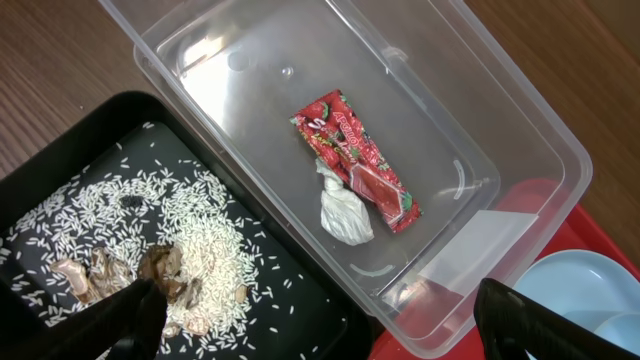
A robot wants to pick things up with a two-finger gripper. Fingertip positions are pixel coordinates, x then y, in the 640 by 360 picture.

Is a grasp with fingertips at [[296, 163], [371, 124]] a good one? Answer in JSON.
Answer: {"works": true}

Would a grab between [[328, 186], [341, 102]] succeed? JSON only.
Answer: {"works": false, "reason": "too_narrow"}

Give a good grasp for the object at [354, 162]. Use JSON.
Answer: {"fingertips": [[307, 190], [382, 149]]}

